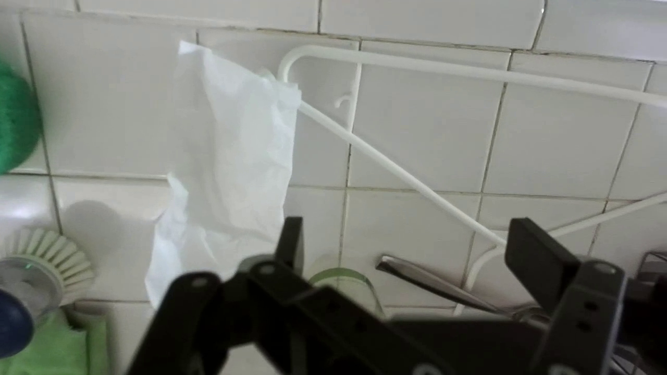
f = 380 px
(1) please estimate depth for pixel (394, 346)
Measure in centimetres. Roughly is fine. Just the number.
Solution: 8
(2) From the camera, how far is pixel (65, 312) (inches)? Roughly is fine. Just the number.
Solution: 12
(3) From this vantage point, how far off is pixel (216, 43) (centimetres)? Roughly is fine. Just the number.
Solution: 26
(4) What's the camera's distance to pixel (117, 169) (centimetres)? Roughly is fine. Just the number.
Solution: 29
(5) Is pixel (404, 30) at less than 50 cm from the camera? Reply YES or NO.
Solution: YES
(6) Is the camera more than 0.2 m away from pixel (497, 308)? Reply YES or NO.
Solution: YES
